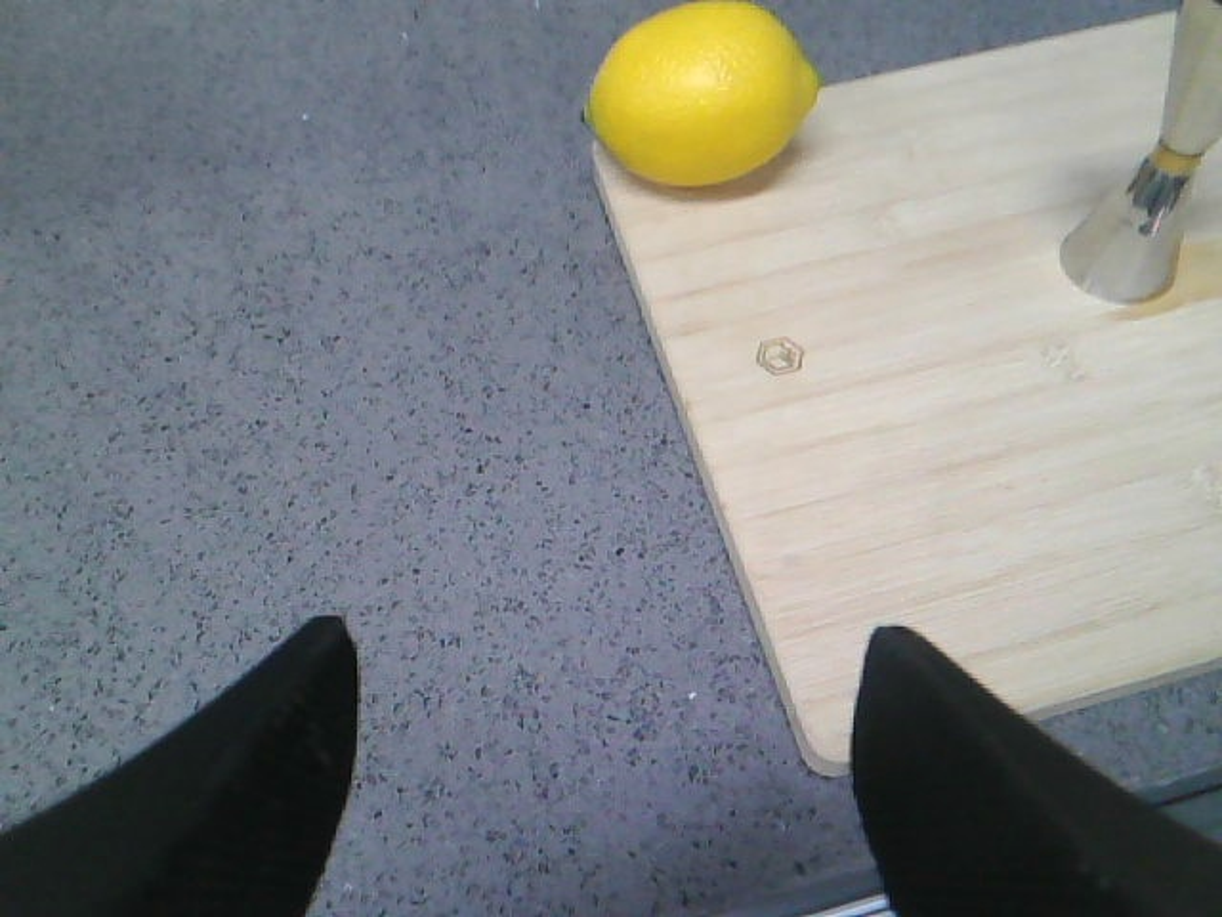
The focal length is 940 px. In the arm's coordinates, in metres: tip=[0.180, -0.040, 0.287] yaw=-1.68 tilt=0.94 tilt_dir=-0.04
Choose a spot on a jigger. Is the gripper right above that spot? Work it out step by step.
Jigger: pixel (1121, 253)
Going straight down, the gripper lands at: (639, 887)
Error right in the picture ≈ 0.174 m
Error up in the picture ≈ 0.205 m
Picture right, in the arm's axes = (cos(yaw), sin(yaw)) = (cos(-1.68), sin(-1.68)) = (-0.109, -0.994)
Picture up, in the arm's axes = (-sin(yaw), cos(yaw)) = (0.994, -0.109)
Move = error right * picture right + error up * picture up = 0.174 * (-0.109, -0.994) + 0.205 * (0.994, -0.109) = (0.185, -0.195) m
Goal = tip + move = (0.180, -0.040) + (0.185, -0.195) = (0.365, -0.235) m
Distance to move = sqrt(0.185^2 + (-0.195)^2) = 0.269 m
Lined up (within 0.02 m)? 0.269 >= 0.02, so no
